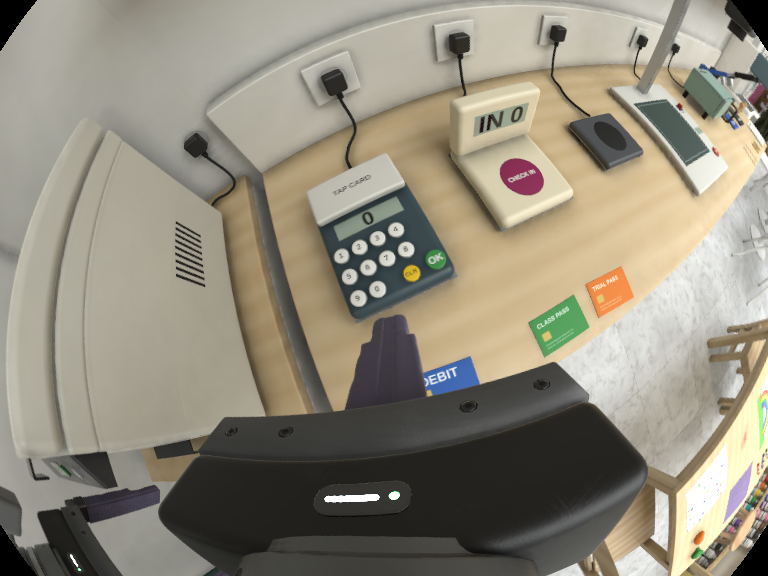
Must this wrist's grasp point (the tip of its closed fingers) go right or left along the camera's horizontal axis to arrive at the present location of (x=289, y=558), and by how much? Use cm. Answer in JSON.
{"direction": "left", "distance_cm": 2.0}

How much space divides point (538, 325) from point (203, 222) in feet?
1.85

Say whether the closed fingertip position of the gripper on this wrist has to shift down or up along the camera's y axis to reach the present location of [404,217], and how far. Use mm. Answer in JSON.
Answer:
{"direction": "up", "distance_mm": 127}

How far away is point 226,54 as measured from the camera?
0.855 ft

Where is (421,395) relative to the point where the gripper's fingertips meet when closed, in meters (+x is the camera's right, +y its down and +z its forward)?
(0.007, 0.007, -0.095)

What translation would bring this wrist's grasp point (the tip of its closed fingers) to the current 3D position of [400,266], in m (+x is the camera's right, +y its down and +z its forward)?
(0.015, -0.058, 0.163)

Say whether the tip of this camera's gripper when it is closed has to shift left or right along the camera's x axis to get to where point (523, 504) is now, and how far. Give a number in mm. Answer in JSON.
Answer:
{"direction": "right", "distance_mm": 17}

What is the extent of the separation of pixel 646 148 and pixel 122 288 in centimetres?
93.2

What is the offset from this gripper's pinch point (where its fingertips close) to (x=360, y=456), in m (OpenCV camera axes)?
(-0.012, 0.008, -0.129)

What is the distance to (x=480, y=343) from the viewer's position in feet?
1.10

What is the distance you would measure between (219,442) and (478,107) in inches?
15.65

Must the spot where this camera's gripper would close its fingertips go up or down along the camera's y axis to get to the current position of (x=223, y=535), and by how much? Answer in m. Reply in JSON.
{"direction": "down", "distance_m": 0.019}

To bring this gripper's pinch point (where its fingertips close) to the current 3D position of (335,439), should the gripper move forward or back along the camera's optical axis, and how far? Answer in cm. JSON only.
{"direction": "back", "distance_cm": 12.3}

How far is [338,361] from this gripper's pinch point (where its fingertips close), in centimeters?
21.1

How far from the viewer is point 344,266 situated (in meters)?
0.36

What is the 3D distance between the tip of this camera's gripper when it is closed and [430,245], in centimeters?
19.1

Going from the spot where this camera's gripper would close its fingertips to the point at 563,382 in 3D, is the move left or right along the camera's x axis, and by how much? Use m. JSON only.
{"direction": "right", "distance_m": 0.041}

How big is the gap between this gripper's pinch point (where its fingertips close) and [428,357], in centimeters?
18.2

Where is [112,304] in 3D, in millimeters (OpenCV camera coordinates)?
(-278, 17, 179)

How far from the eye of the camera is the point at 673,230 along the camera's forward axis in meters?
0.30
